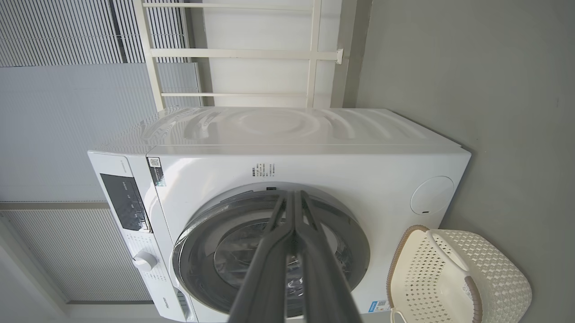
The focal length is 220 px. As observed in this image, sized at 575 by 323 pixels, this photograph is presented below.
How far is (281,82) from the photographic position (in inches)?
44.17

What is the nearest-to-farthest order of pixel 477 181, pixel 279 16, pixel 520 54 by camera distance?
pixel 520 54
pixel 477 181
pixel 279 16

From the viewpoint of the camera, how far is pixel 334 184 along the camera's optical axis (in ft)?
1.42

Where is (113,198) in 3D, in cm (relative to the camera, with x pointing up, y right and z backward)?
(-7.5, -35.6, -44.1)

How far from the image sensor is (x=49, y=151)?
3.991ft

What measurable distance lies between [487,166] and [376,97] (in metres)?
0.58

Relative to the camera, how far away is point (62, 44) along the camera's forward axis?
1.01 metres

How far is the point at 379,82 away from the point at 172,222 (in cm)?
89.4

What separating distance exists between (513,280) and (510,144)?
23.7 cm

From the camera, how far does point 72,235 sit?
1501 millimetres

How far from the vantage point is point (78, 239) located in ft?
4.98

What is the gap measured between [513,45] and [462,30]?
147mm

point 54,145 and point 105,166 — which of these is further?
point 54,145

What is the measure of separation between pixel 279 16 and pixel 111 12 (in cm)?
78.5

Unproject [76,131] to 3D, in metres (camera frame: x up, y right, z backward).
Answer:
(0.169, -1.180, -1.185)

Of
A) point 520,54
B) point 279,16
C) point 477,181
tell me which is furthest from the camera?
point 279,16

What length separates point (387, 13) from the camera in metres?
0.83

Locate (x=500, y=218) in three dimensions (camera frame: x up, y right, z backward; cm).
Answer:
(-11.2, 41.5, -41.3)

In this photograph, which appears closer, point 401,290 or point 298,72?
point 401,290

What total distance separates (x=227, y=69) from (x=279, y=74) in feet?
0.84

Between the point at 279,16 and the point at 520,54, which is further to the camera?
the point at 279,16

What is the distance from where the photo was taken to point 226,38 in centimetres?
101.2

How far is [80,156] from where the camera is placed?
4.083 ft
